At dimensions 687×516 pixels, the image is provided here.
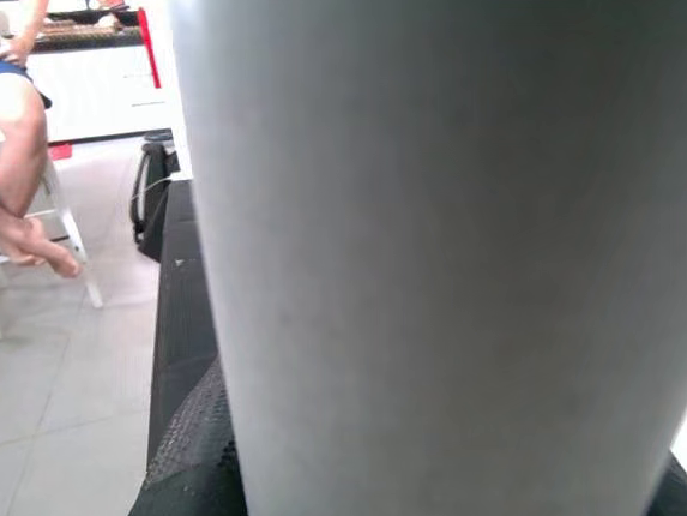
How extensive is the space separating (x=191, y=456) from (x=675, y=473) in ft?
0.22

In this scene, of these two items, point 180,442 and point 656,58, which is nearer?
point 656,58

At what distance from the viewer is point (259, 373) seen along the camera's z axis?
0.201ft

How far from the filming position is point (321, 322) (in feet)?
0.18

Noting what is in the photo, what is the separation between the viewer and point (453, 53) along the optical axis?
1.74 inches

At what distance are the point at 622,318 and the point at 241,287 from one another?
0.04 meters

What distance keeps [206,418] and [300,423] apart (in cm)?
1.6

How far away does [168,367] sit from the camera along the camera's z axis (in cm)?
34.6

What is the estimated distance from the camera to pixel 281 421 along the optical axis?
0.202 ft

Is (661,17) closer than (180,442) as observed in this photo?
Yes

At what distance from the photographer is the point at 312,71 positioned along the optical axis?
0.05 meters

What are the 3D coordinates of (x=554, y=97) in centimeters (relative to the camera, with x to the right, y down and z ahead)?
(1.9, -1.5, 4.4)

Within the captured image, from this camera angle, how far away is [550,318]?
0.05m

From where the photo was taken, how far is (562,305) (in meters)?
0.05

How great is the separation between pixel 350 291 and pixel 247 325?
16 mm

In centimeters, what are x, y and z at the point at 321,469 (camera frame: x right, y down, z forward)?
(-0.3, 2.7, 6.2)
